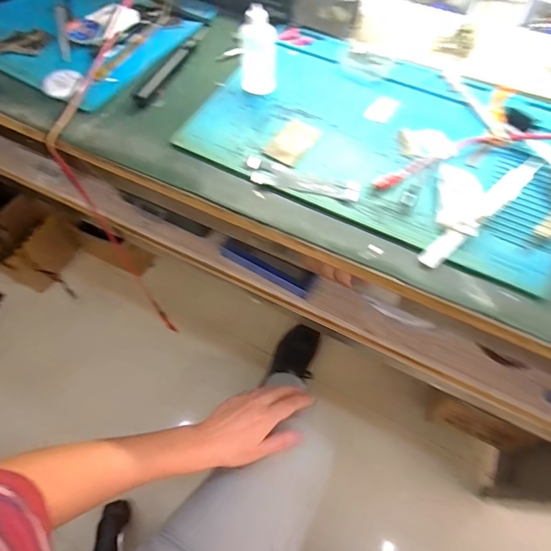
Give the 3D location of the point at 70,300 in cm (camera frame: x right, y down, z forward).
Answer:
(-62.0, 7.4, 114.5)

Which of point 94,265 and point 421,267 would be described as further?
point 94,265

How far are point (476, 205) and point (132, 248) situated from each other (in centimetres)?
101.0

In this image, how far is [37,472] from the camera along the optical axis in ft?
1.168

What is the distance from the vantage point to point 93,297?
1154 mm

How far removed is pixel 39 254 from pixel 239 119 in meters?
0.925

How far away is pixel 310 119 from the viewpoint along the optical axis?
0.410 metres

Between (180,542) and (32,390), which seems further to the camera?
(32,390)

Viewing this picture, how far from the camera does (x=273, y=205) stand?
0.360 metres

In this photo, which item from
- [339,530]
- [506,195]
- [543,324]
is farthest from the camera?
[339,530]

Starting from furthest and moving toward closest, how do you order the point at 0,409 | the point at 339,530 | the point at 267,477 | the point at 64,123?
1. the point at 0,409
2. the point at 339,530
3. the point at 267,477
4. the point at 64,123

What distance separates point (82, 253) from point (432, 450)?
112.9 cm

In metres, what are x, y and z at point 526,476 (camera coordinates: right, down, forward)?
(0.529, 0.423, 0.799)

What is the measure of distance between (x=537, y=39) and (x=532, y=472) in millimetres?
798

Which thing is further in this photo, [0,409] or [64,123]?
[0,409]

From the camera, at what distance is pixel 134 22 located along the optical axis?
47.8 centimetres

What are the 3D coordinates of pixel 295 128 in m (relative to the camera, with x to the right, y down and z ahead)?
(0.021, -0.157, 0.404)

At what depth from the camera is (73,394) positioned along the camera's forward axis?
1089 mm

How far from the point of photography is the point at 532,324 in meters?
0.311

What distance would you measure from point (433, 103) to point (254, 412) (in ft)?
1.392

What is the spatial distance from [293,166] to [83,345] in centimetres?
101.6

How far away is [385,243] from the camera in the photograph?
13.52 inches

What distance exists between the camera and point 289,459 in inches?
18.42
